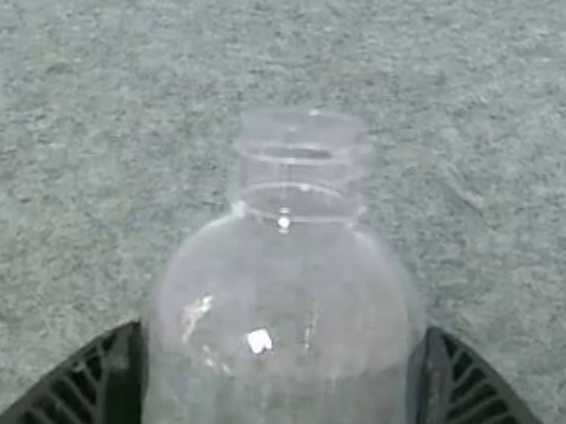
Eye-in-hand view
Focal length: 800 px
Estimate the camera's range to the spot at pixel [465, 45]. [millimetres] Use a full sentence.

The spot at pixel [465, 45] appears at a camera distance of 314 millimetres.

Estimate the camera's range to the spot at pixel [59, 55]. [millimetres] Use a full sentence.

The spot at pixel [59, 55] appears at a camera distance of 322 millimetres.

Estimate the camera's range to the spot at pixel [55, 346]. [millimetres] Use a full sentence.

The spot at pixel [55, 346] appears at a camera distance of 250 millimetres.

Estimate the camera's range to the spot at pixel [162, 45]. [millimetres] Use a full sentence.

The spot at pixel [162, 45] appears at a camera distance of 321 millimetres.

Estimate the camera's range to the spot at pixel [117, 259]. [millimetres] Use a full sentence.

The spot at pixel [117, 259] appears at a camera distance of 265 millimetres.

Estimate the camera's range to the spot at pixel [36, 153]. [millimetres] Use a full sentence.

The spot at pixel [36, 153] appears at a camera distance of 293 millimetres.

